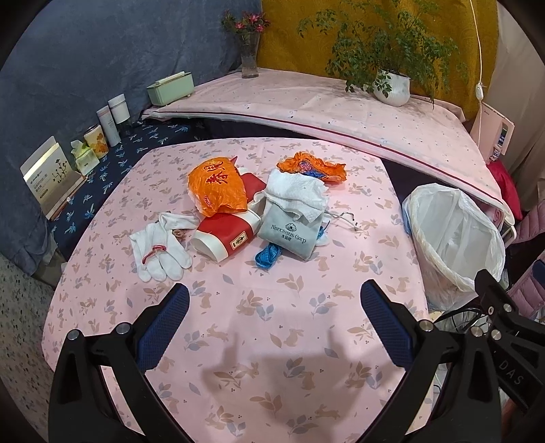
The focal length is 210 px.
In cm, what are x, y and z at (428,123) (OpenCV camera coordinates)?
(57.0, -36.0, 55.1)

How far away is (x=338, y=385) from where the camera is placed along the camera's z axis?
0.174 m

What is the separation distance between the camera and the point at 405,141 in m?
0.433

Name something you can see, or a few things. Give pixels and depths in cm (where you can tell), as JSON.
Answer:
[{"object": "crumpled orange wrapper", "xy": [313, 167]}, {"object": "blue scrap", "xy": [269, 255], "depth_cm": 27.2}, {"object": "potted plant", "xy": [392, 87], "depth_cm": 57.1}, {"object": "orange plastic bag", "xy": [218, 185], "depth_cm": 29.8}, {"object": "red-and-white box", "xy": [227, 235], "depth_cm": 27.4}, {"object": "grey drawstring pouch", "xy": [290, 233], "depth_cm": 27.5}]

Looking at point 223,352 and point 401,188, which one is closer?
point 223,352

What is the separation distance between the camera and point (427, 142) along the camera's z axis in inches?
17.47

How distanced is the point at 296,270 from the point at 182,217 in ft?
0.638

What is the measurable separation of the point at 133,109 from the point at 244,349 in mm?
1050

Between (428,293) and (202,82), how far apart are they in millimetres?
1322

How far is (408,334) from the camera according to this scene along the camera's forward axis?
6.0cm

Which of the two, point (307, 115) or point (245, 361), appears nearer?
point (245, 361)

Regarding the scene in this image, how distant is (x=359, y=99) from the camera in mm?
653

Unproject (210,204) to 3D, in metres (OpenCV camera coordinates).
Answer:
(-0.091, -0.024, 0.295)

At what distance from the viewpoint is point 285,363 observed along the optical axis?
0.197m

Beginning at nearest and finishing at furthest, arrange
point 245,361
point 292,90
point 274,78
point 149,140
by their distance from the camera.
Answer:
point 245,361
point 149,140
point 292,90
point 274,78

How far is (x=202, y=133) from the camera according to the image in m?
0.769

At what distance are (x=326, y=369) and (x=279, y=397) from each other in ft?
0.203

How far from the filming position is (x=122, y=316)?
230 millimetres
